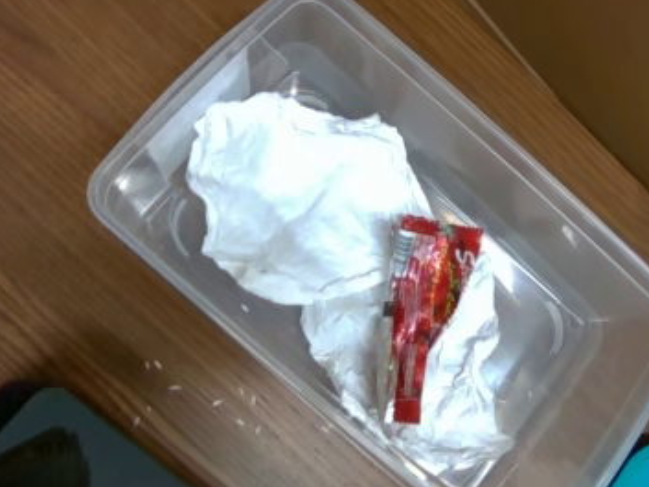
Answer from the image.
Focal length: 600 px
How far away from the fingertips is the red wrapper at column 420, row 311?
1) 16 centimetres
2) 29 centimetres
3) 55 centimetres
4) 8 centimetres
2) 29 centimetres
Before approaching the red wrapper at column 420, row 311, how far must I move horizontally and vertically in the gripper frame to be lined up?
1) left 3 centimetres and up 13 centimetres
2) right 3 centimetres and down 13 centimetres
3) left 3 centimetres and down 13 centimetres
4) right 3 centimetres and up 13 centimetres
2) right 3 centimetres and down 13 centimetres
